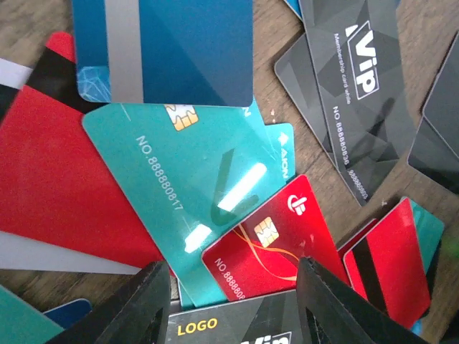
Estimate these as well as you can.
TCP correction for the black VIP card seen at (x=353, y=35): 5 cm right and 8 cm up.
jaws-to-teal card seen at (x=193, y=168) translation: 1 cm left, 3 cm up and 1 cm forward.
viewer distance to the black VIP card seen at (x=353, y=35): 12 cm.
